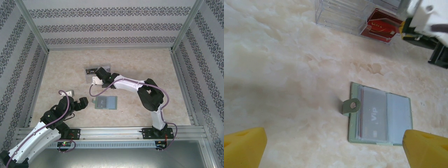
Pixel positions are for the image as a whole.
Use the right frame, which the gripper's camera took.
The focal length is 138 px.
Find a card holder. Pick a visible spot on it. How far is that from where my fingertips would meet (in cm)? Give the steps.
Where the fingertips would meet: at (334, 135), depth ≈ 9.4 cm
Card holder: at (398, 115), depth ≈ 27.6 cm
Forward = object depth − fingertip depth = 27.6 − 9.4 = 18.2 cm
Right of the fingertips ≈ 12.9 cm
Down from the fingertips ≈ 2.7 cm
Distance = √(forward² + right² + down²) = √(18.2² + 12.9² + 2.7²) = 22.5 cm
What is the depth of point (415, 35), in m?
0.194
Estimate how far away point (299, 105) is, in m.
0.205
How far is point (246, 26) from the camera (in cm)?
20.1
